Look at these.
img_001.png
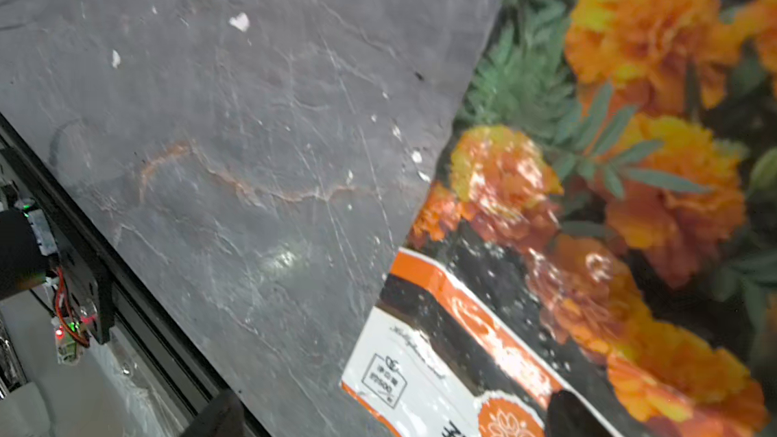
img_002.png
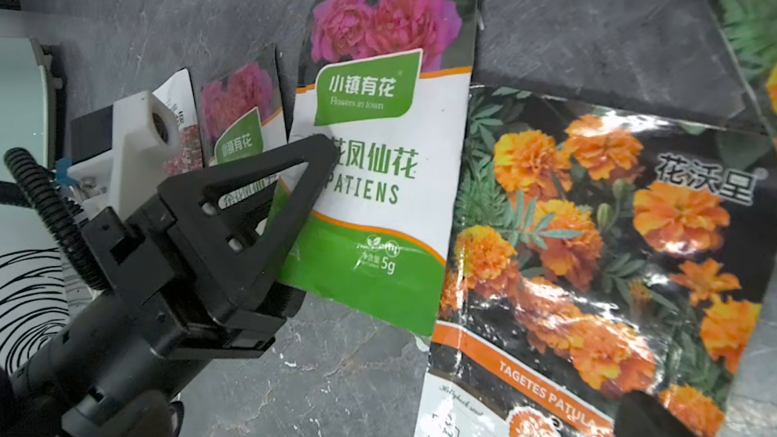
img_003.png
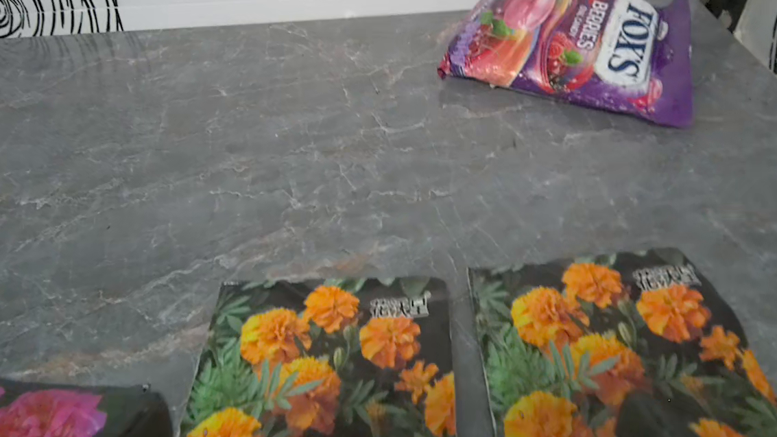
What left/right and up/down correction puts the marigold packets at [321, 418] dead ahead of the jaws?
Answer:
3.1 centimeters to the left; 8.3 centimeters down
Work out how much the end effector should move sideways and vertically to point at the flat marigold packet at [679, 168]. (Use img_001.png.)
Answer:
5.7 centimeters to the right; 4.3 centimeters up
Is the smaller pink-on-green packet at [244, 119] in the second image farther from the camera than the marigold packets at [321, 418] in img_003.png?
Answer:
yes
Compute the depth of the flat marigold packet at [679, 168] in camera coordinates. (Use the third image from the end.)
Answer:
9.4 centimeters
